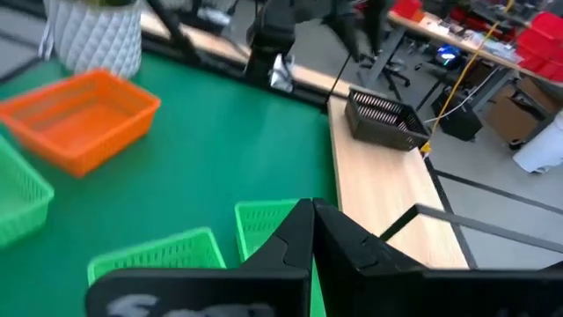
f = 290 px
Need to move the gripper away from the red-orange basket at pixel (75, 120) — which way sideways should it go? Right.
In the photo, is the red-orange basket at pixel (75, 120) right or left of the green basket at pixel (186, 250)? Left.
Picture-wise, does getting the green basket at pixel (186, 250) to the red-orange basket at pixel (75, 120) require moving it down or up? Up.
